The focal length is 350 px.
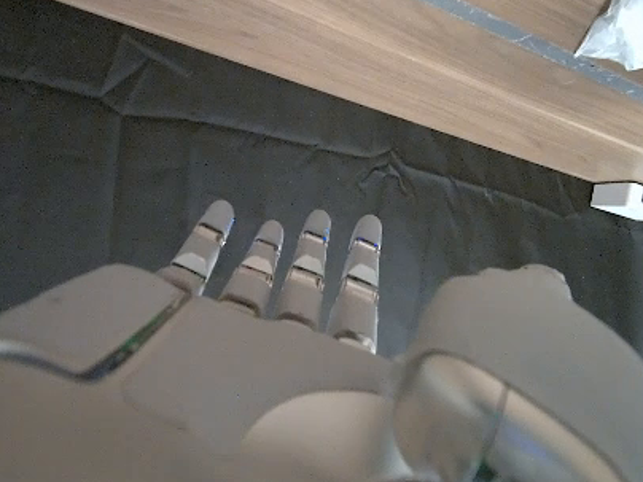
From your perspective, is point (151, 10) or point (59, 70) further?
point (59, 70)

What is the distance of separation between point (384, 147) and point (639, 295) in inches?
26.53

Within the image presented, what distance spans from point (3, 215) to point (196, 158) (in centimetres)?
25.0

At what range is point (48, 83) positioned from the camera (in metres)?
0.462

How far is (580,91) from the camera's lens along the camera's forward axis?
1.301 feet

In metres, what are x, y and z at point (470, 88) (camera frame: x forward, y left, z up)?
(0.440, -0.185, 0.175)

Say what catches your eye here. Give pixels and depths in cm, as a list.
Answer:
- small white box (635, 198): 67.2 cm

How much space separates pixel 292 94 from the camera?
537mm

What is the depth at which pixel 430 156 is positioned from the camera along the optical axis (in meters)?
0.609

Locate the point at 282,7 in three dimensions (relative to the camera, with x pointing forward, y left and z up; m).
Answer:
(0.355, 0.039, 0.216)

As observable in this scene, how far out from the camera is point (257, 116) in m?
0.527

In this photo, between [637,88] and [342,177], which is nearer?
[637,88]

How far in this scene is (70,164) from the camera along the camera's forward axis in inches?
18.70

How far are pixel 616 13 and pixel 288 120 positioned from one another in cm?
38.6

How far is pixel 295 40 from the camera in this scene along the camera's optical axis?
41.4 cm

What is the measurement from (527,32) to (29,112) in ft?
1.905

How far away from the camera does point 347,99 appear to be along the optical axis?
0.554 m

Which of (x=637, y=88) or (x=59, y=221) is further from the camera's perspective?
(x=59, y=221)
